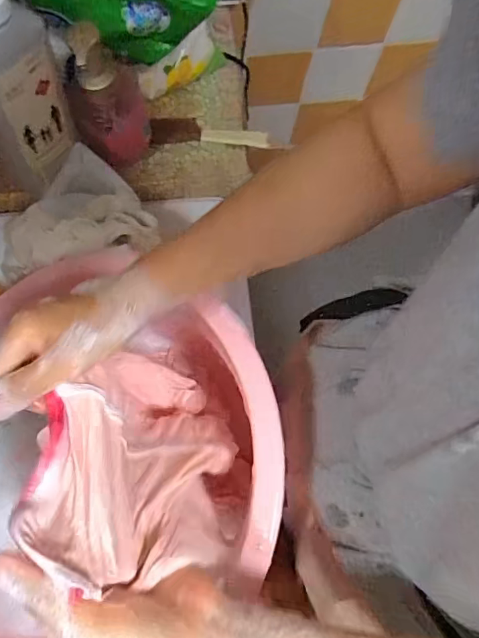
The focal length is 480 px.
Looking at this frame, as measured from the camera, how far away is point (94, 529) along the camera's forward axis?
0.276m

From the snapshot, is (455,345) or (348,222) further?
(348,222)

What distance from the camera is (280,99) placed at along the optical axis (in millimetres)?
1311

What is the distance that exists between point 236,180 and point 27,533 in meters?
0.533

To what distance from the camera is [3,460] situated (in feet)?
1.608

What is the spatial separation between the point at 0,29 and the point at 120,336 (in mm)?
325

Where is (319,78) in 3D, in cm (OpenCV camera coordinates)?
(18.0, -58.5, 123.7)

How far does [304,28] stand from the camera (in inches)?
45.93

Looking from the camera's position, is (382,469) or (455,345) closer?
(455,345)

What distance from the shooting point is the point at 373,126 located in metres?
0.360

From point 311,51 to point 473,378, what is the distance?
1162 mm

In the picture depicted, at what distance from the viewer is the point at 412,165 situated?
1.226ft

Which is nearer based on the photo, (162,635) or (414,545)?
(162,635)

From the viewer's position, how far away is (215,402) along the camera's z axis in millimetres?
563

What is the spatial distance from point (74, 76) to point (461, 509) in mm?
524

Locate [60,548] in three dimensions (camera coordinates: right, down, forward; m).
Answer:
(-0.106, 0.135, 0.263)

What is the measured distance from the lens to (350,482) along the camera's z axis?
16.18 inches

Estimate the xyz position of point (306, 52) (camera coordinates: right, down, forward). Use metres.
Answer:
(0.146, -0.643, 1.222)

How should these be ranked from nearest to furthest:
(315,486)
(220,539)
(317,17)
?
(220,539) → (315,486) → (317,17)

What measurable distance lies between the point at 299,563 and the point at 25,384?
0.344 meters

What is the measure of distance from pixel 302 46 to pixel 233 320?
3.350 ft

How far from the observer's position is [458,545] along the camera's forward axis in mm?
284

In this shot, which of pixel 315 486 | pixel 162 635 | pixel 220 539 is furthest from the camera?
pixel 315 486
